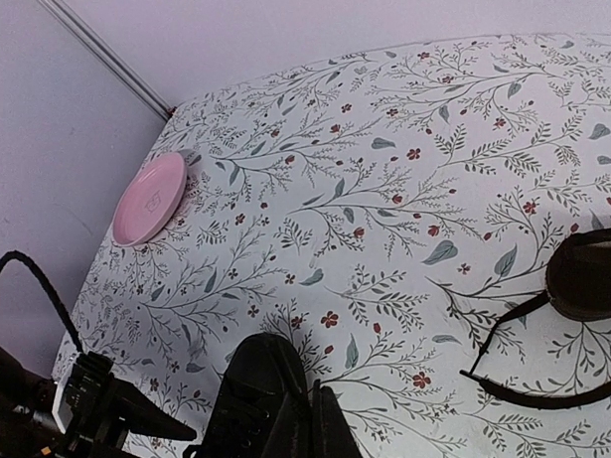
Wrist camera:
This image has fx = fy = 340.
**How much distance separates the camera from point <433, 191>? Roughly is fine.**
About 0.32m.

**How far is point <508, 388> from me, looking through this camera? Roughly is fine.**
Roughly 0.21m.

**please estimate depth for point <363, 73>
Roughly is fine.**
That's 0.48m.

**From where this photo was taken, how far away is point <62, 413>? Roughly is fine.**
Around 0.20m.

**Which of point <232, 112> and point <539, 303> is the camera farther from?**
I'd go with point <232, 112>.

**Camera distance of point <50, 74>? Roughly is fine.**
Approximately 0.54m.

